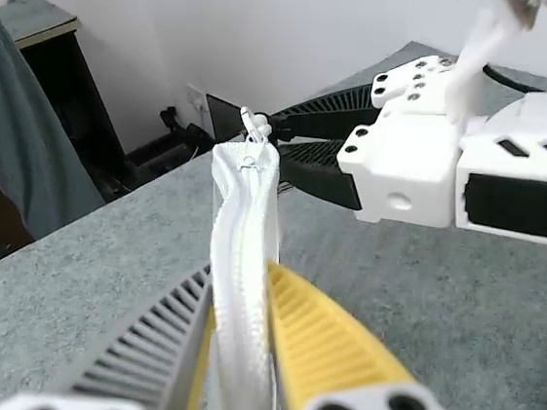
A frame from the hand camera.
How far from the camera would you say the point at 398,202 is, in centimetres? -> about 20.4 centimetres
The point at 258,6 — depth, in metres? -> about 1.133 metres
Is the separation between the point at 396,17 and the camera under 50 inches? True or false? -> true
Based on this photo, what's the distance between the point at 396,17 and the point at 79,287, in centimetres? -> about 73.0 centimetres
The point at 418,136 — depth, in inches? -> about 7.8 inches
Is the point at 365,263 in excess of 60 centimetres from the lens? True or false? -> false
